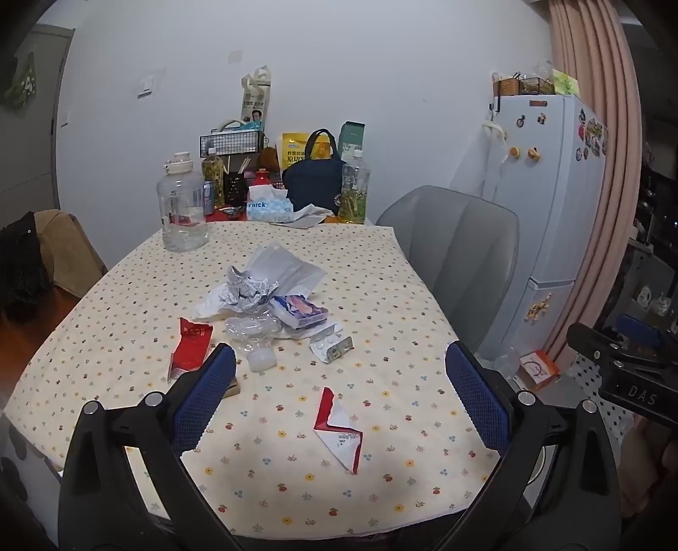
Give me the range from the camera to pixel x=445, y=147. 44.3 inches.
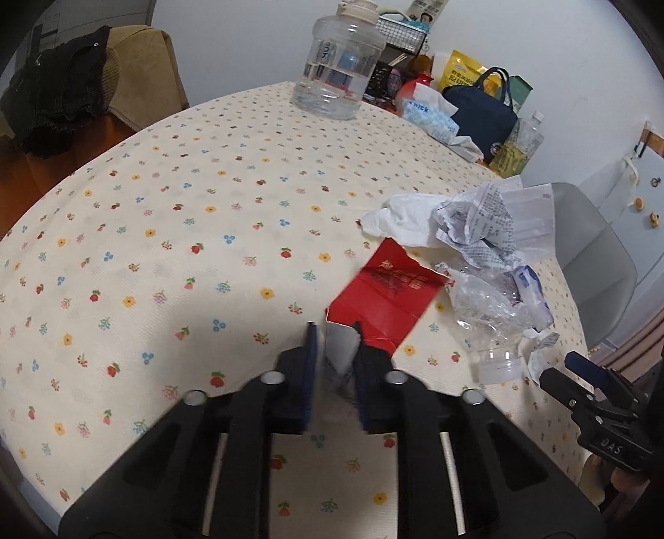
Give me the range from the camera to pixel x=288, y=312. 5.3 inches.
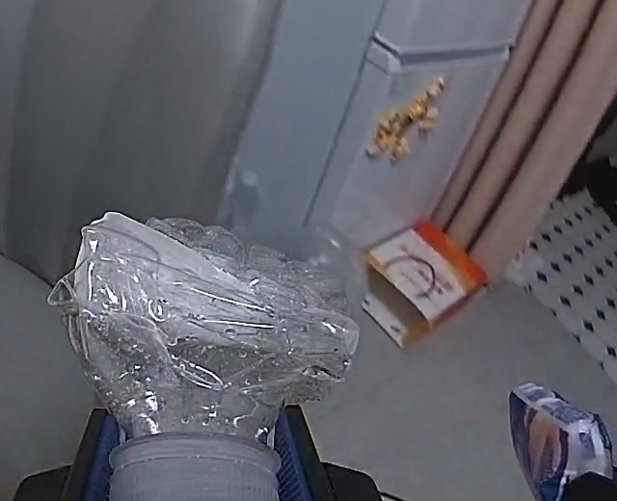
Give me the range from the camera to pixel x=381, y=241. 51.3 inches.
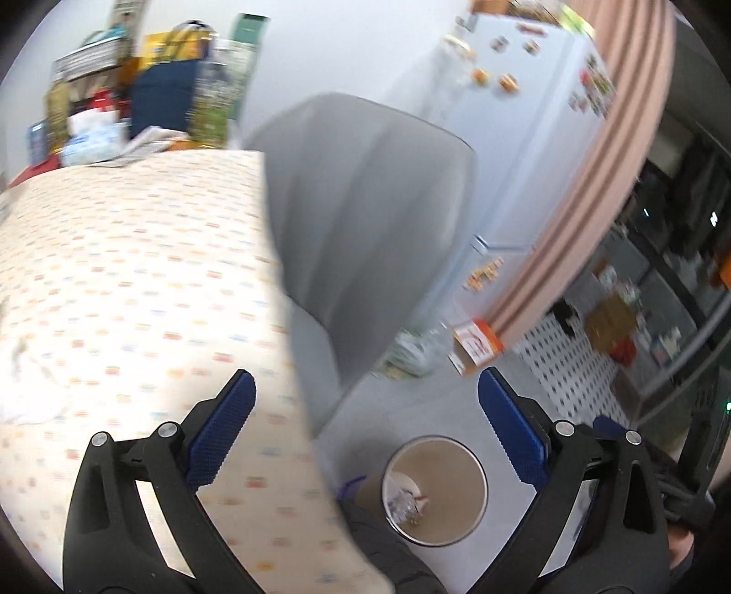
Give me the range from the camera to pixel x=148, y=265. 8.1 inches.
